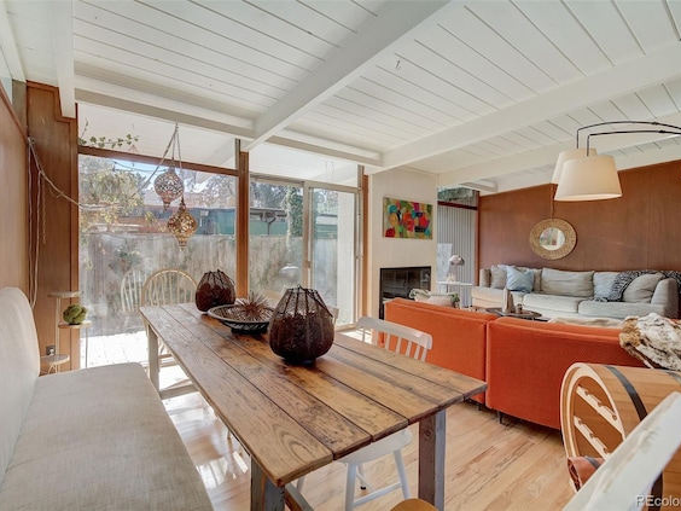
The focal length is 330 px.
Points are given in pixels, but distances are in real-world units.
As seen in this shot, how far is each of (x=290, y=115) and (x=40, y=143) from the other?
1.97 m

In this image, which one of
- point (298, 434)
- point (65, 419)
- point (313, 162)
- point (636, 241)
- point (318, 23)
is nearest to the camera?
point (298, 434)

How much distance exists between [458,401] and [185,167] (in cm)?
322

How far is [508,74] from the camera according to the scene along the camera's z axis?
2458 millimetres

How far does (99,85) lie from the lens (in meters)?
2.35

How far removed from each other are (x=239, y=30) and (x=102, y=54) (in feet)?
3.33

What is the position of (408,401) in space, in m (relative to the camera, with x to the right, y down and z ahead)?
(0.19, 0.42, 0.94)

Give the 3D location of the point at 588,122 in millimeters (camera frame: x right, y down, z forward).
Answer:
(2529, -1357, 3462)

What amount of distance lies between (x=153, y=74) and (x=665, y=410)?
3.05 metres

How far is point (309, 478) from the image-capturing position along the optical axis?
5.64ft

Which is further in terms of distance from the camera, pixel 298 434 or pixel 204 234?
pixel 204 234

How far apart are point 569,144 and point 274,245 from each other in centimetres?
388

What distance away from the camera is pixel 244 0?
65.7 inches

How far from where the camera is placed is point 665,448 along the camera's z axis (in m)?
0.43

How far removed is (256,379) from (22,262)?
2363 millimetres

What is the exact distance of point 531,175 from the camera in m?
6.12

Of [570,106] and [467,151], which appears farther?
[467,151]

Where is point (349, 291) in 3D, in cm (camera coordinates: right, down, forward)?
(13, 53, 478)

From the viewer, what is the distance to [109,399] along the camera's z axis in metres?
1.43

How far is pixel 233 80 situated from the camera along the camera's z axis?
2439 mm

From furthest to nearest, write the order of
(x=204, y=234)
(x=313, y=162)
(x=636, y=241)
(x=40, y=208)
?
(x=636, y=241)
(x=313, y=162)
(x=204, y=234)
(x=40, y=208)

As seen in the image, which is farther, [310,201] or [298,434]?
[310,201]

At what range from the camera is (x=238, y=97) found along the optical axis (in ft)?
8.92
